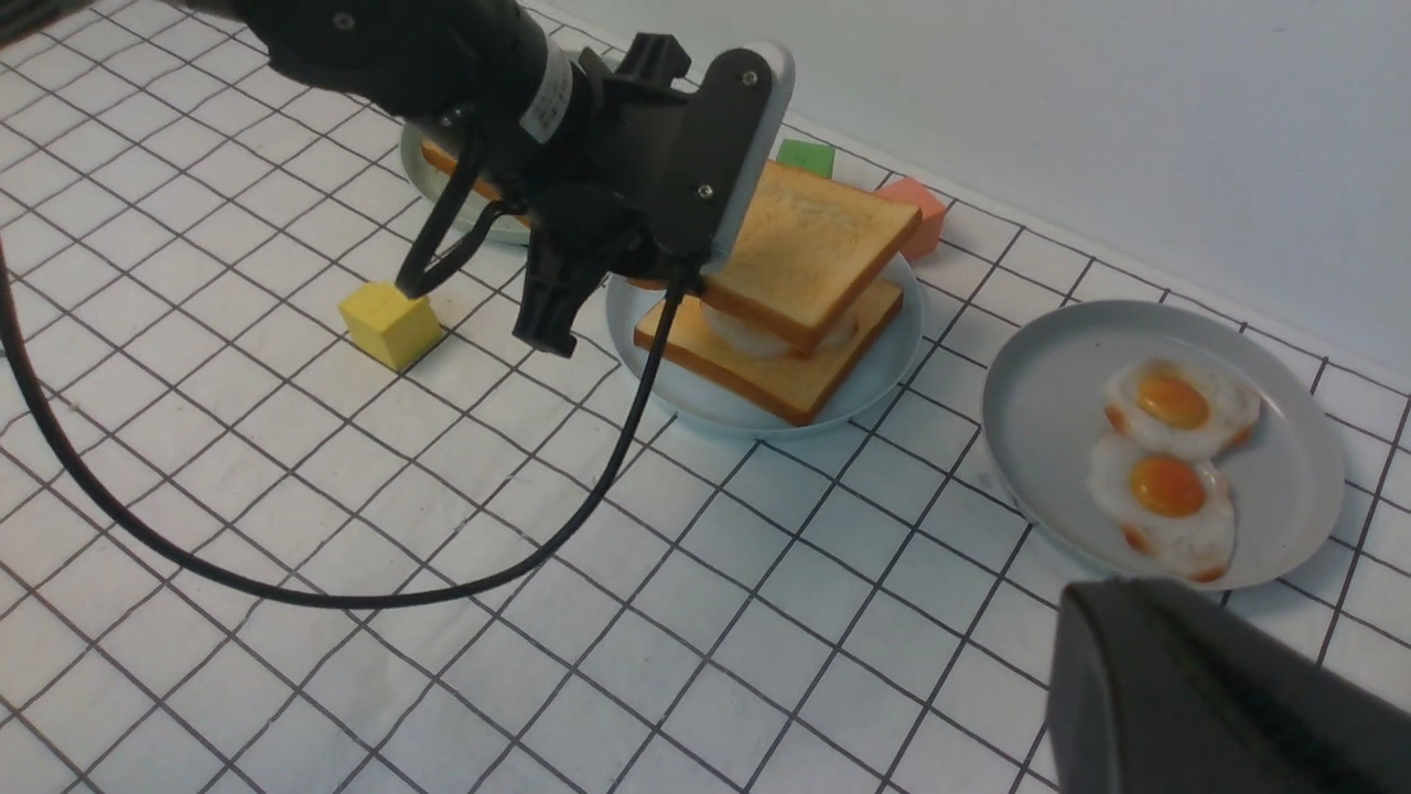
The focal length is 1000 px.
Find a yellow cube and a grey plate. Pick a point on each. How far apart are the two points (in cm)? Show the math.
Yellow cube: pixel (394, 326), depth ≈ 55.7 cm
Grey plate: pixel (1055, 365), depth ≈ 58.9 cm
Offset across the image ≈ 37.9 cm
Depth offset = 58.9 - 55.7 = 3.2 cm
Total distance = √(offset across the image² + depth offset²) = √(37.9² + 3.2²) = 38.0 cm
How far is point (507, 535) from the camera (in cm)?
51.6
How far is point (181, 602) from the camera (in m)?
0.490
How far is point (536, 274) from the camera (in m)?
0.423
